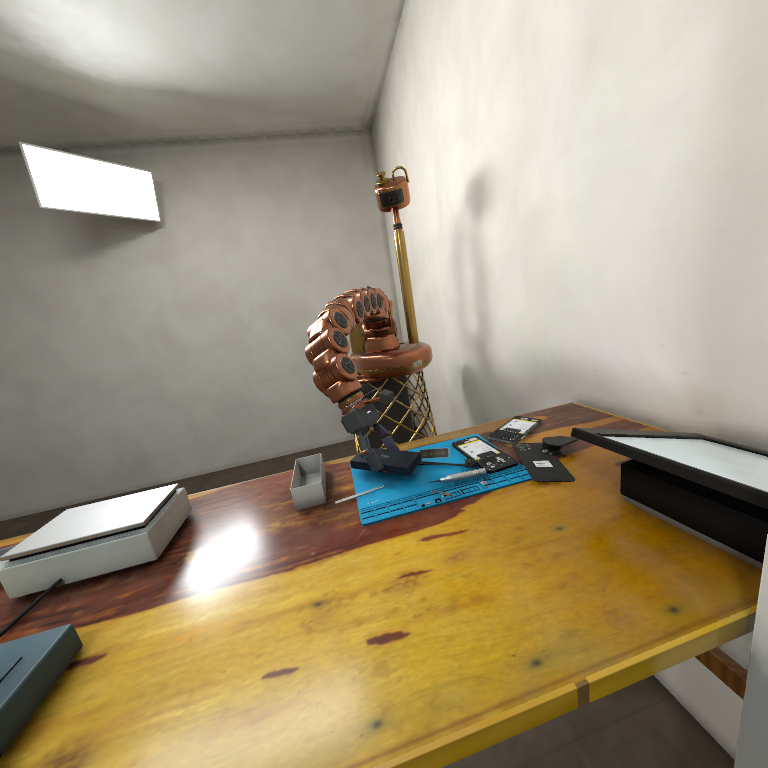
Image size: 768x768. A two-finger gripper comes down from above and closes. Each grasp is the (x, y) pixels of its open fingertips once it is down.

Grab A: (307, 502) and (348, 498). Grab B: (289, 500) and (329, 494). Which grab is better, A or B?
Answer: B

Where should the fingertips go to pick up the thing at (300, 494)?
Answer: [[288, 506], [330, 492]]

